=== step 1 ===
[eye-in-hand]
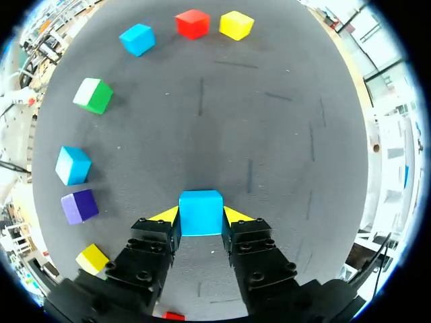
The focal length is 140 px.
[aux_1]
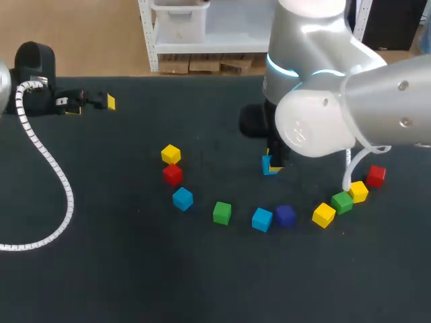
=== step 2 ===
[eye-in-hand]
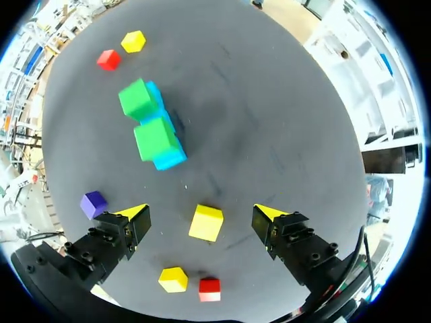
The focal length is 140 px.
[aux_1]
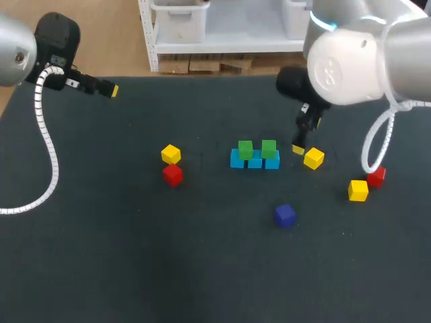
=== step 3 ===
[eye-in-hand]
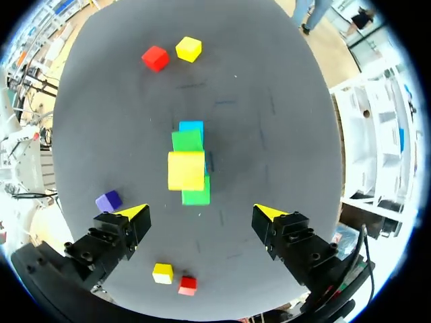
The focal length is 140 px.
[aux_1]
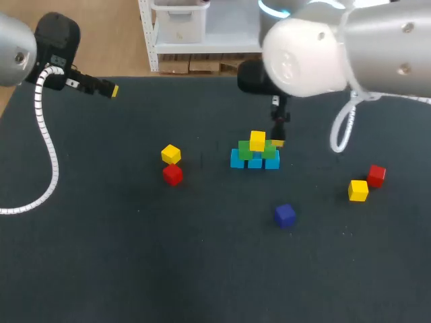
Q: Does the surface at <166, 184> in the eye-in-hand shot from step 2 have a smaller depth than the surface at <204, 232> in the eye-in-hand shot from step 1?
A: no
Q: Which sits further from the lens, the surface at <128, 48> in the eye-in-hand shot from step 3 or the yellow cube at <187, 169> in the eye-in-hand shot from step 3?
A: the surface at <128, 48> in the eye-in-hand shot from step 3
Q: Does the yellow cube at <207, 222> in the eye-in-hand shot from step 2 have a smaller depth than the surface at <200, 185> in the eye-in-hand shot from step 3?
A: no
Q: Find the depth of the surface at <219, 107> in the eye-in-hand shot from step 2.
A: about 17.4 cm
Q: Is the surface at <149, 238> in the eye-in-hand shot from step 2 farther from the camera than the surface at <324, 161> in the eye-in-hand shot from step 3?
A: no
